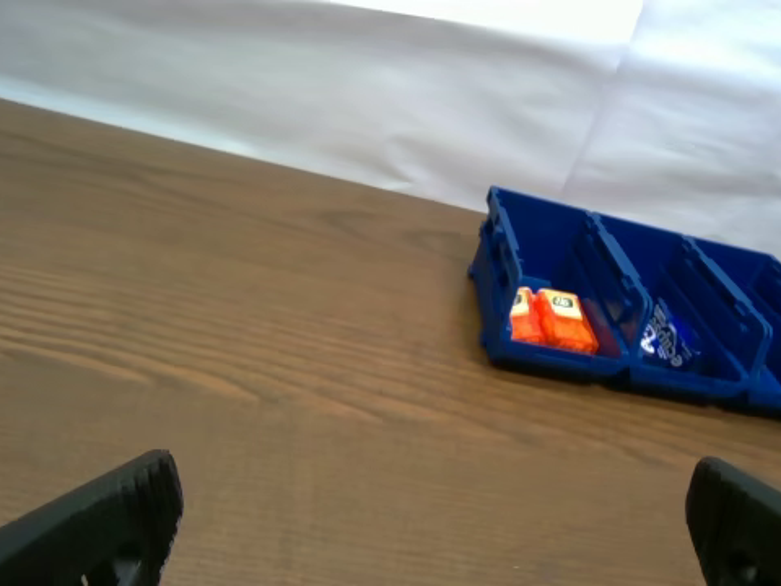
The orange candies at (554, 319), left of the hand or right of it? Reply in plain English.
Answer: Going by the photo, right.
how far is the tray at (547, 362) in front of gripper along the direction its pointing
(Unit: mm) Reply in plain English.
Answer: Close to 251 mm.
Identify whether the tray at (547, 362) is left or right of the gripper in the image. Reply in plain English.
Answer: Right, no doubt.
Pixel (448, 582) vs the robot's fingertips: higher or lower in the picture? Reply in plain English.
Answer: Pixel (448, 582) is lower in the picture.
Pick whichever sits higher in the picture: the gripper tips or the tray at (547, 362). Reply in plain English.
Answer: In the picture, the tray at (547, 362) appears higher than the gripper tips.
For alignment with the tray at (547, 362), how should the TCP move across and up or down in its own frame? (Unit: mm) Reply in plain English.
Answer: You'd move 73 mm right and 138 mm down.
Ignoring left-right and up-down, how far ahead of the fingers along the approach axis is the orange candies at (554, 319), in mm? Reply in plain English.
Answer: It's 290 mm.
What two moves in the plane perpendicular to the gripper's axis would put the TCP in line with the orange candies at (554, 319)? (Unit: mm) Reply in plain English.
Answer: You'd move 82 mm right and 125 mm down.
